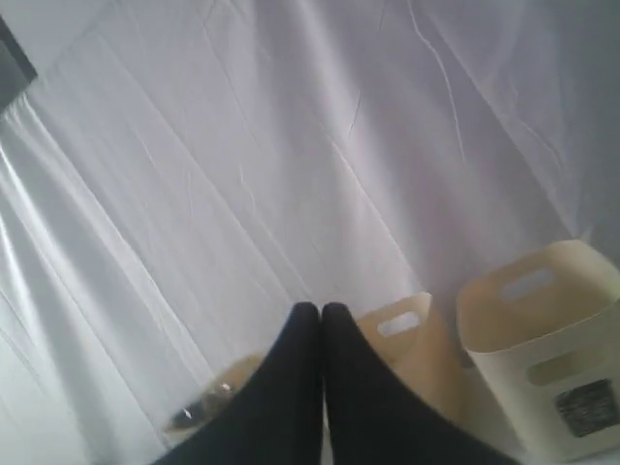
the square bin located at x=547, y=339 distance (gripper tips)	44.4 cm
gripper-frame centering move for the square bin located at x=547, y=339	right by 24.2 cm; down by 21.5 cm
